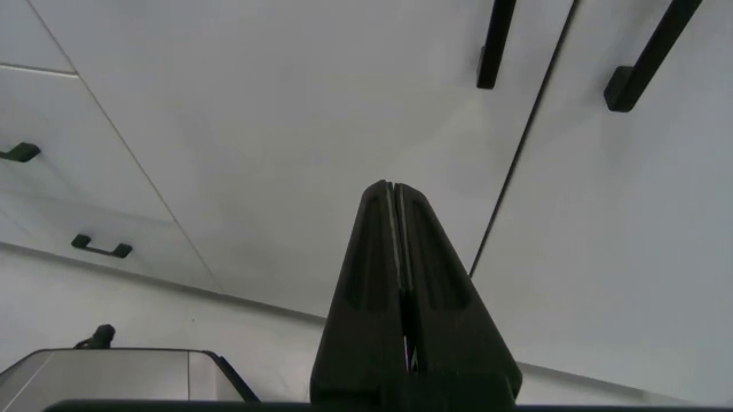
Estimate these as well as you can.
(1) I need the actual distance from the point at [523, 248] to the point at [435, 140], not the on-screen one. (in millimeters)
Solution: 179 mm
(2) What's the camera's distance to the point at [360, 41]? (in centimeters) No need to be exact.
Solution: 27 cm
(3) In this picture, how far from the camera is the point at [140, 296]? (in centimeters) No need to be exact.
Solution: 79 cm
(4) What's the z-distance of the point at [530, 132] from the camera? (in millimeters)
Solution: 303 mm
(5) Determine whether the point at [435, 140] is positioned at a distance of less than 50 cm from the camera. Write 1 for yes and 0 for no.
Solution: 1
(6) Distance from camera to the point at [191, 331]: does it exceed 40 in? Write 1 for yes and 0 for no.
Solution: 0
